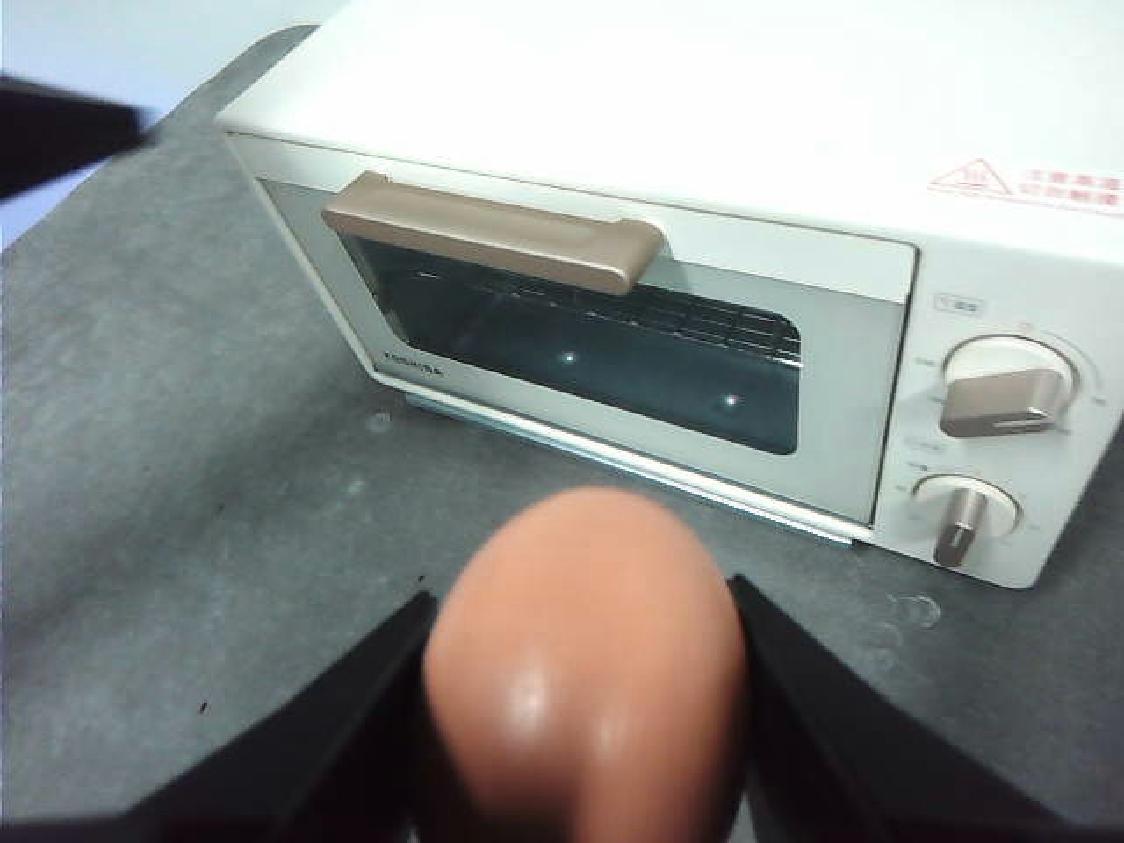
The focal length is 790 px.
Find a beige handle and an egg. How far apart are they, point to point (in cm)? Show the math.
Beige handle: pixel (599, 255), depth ~ 26.1 cm
Egg: pixel (587, 675), depth ~ 8.4 cm
Offset across the image ~ 8.2 cm
Depth offset = 26.1 - 8.4 = 17.7 cm
Total distance = sqrt(offset across the image**2 + depth offset**2) = sqrt(8.2**2 + 17.7**2) = 19.5 cm
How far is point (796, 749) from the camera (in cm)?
8.3
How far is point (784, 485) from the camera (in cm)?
35.9
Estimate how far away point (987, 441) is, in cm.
27.0
